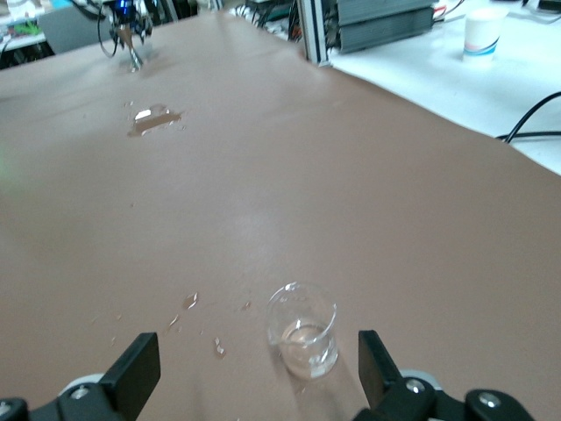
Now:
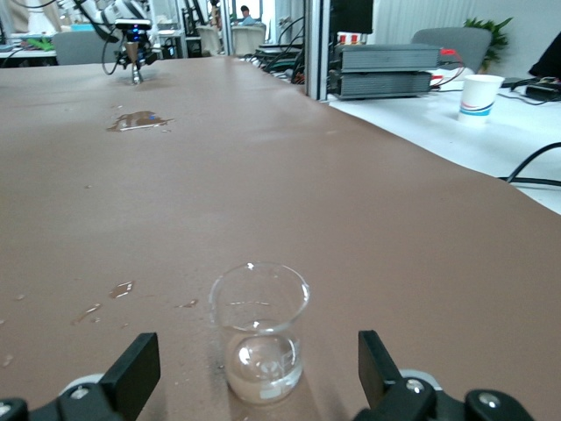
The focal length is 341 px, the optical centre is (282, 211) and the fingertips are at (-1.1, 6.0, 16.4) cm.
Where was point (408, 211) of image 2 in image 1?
[416, 190]
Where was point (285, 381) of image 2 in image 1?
[327, 362]
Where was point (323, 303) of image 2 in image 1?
[348, 294]
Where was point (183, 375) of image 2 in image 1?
[253, 364]
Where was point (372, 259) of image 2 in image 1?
[385, 247]
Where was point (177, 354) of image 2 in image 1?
[245, 349]
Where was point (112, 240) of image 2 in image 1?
[169, 256]
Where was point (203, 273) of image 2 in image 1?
[249, 277]
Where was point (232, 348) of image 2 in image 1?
[285, 340]
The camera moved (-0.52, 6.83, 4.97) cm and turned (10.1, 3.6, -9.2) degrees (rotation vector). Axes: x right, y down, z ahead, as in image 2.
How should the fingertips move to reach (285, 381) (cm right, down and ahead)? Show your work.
Same point in image 1: (327, 362)
Lens distortion: small
With the camera's turn undone = (327, 362) rotated by (-10.1, -3.6, 9.2) degrees = (277, 444)
Shift in y = 444 - 381 = 63 px
Pixels from centre = 444 - 211 = 233 px
Depth = (focal length × move down - pixels from centre × move ahead) / shift = (341 × 6.83 - 233 × 4.97) / 63 = (2329.03 - 1158.01) / 63 = 1171.02 / 63 = 18.6 cm
Right of the camera = (x - centre x) × depth / focal length = (285 - 282) × 18.6 / 341 = 0.2 cm
Down from the camera = (y - centre y) × depth / focal length = (381 - 211) × 18.6 / 341 = 9.3 cm
Offset = (right, down, depth) - fingertips = (0.2, 9.3, 18.6) - (-1.1, 6.0, 16.4) = (1.3, 3.3, 2.2) cm
If I closed now, would that point be between the fingertips? no
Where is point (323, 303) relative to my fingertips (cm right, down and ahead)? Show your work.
Same point in image 1: (348, 294)
Lens distortion: small
With the camera's turn undone = (348, 294) rotated by (-10.1, -3.6, 9.2) degrees = (310, 368)
Shift in y = 368 - 303 = 65 px
Pixels from centre = 368 - 211 = 157 px
Depth = (focal length × move down - pixels from centre × move ahead) / shift = (341 × 6.83 - 157 × 4.97) / 65 = (2329.03 - 780.29) / 65 = 1548.74 / 65 = 23.8 cm
Right of the camera = (x - centre x) × depth / focal length = (323 - 282) × 23.8 / 341 = 2.9 cm
Down from the camera = (y - centre y) × depth / focal length = (303 - 211) × 23.8 / 341 = 6.4 cm
Offset = (right, down, depth) - fingertips = (2.9, 6.4, 23.8) - (-1.1, 6.0, 16.4) = (4.0, 0.4, 7.4) cm
If I closed now, would that point be between the fingertips? no
